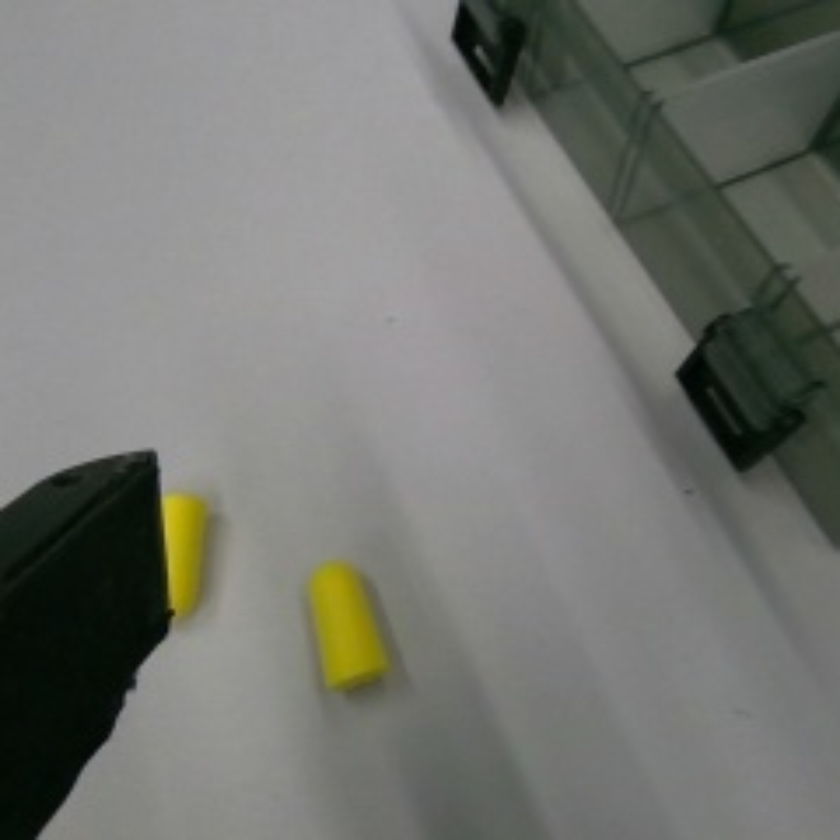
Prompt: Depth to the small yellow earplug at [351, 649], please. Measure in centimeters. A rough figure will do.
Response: ~14 centimeters.

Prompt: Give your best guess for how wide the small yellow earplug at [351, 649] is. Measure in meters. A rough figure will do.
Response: ~0.01 meters.

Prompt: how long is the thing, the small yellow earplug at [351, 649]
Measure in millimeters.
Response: ~25 millimeters.

